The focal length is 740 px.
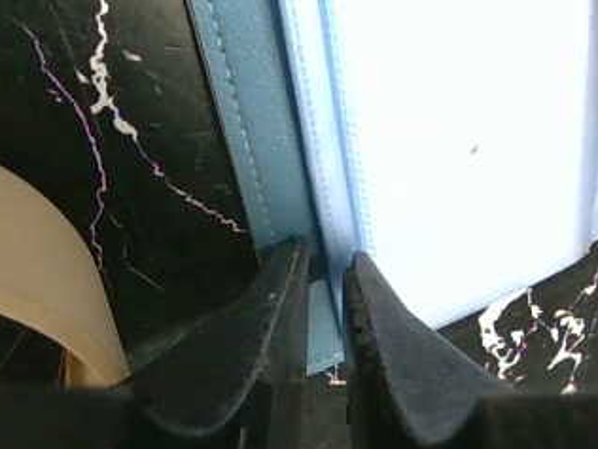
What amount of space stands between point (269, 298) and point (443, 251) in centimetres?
5.5

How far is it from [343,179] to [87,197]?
0.05 m

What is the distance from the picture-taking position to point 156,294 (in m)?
0.15

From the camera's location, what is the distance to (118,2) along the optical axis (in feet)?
0.37

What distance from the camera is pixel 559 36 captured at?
0.14 meters

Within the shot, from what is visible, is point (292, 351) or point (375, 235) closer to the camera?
point (292, 351)

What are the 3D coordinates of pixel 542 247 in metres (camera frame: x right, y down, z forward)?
(0.056, 0.005, 0.169)

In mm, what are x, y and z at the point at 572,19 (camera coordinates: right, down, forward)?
(52, -39, 137)

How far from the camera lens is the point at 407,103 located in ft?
0.44

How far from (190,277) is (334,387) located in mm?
54

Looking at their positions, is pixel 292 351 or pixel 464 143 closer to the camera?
pixel 292 351

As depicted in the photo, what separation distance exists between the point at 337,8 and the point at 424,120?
30mm

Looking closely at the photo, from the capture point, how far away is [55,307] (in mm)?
96

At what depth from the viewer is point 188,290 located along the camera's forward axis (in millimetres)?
149

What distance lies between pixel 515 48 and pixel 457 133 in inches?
0.76

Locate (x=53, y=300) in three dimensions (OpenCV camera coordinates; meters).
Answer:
(-0.031, 0.009, 0.096)

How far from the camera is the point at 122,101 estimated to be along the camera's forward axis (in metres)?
0.12

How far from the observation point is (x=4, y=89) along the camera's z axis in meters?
0.11

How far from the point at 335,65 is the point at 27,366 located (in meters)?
0.07

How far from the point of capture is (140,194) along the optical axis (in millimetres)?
133
